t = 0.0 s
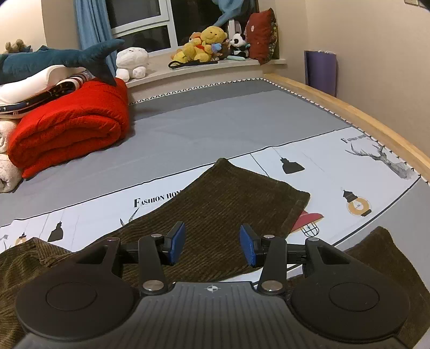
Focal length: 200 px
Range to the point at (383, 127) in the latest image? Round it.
51 cm
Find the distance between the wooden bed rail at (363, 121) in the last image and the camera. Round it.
57 cm
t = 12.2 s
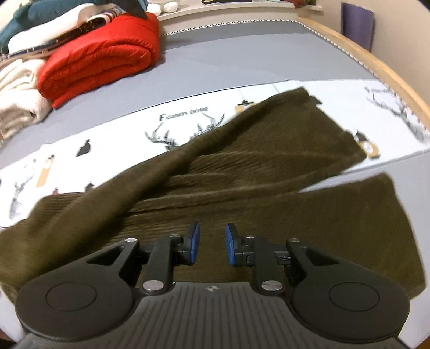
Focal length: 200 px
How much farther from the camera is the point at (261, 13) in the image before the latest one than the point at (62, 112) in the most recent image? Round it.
28 cm
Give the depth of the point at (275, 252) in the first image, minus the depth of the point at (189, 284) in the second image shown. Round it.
2 cm
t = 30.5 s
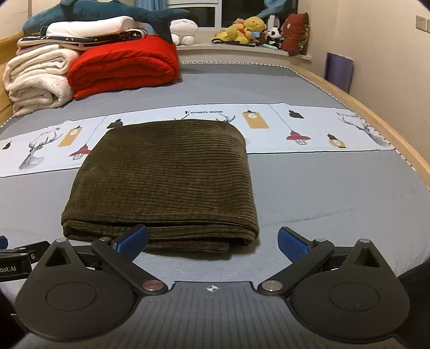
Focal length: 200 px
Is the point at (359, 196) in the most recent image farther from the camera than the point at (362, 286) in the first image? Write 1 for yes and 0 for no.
1
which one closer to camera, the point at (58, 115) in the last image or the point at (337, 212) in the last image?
the point at (337, 212) in the last image
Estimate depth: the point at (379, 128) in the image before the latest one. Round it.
37 cm
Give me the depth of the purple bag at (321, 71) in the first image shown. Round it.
97 cm
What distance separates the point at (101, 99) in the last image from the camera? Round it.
82 cm
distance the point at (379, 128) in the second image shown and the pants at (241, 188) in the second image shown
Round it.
40 cm
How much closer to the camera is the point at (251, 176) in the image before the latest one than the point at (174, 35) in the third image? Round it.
88 cm
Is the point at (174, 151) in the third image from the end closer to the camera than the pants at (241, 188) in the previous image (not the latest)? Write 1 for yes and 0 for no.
0
